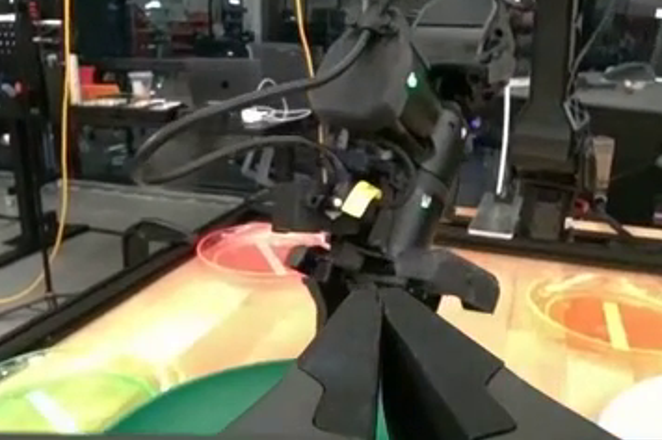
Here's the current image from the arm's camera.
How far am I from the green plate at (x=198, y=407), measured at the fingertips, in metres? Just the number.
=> 0.262
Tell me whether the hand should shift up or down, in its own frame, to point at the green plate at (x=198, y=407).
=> down
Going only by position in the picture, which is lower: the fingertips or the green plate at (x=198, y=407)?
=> the green plate at (x=198, y=407)
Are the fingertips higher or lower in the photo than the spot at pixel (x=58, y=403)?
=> higher
